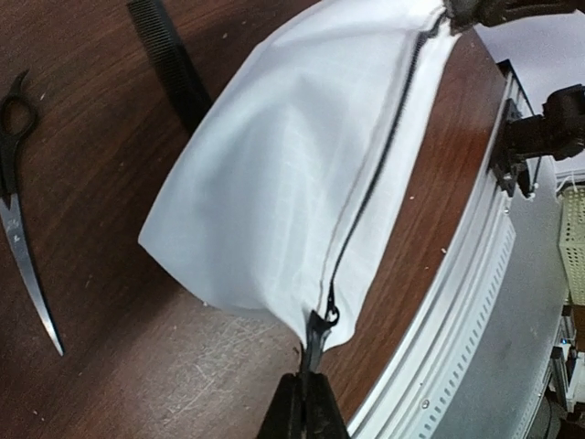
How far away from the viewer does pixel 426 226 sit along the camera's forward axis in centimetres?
27.2

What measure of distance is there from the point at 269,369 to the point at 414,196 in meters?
0.192

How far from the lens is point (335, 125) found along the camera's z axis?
8.8cm

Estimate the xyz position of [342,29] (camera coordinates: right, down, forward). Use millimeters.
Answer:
(14, -69, 91)

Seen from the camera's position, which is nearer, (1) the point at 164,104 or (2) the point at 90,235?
(2) the point at 90,235

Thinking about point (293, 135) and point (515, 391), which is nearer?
point (293, 135)

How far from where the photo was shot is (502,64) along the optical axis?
1.547 feet

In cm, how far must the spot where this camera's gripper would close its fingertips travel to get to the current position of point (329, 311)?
3.1

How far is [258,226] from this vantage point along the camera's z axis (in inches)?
3.24

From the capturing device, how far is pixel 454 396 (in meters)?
0.285

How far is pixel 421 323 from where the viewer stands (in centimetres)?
26.1

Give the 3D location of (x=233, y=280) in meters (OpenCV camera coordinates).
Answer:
(-0.020, 0.015, 0.090)

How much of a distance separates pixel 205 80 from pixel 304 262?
157mm

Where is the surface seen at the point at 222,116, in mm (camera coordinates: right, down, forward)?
(-25, -36, 92)

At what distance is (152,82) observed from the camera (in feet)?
0.531

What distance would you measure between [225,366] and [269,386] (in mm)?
35

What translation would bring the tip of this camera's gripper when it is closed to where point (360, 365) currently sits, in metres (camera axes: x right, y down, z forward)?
(0.046, 0.055, 0.131)

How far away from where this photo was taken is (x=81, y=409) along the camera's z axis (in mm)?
127

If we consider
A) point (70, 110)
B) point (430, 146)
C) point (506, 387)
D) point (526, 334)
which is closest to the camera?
point (70, 110)

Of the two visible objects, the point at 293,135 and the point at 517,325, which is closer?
the point at 293,135

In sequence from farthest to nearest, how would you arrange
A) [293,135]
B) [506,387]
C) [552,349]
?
[552,349], [506,387], [293,135]

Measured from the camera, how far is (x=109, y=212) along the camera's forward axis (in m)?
0.148

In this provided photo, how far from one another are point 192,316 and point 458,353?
27.8cm

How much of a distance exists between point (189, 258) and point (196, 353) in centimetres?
9.0

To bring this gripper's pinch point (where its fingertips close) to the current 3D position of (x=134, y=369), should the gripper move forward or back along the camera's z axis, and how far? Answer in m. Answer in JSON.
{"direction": "forward", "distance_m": 0.053}

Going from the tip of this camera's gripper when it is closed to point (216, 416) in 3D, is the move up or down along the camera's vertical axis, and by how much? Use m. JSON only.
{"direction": "down", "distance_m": 0.066}

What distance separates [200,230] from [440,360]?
27.6cm
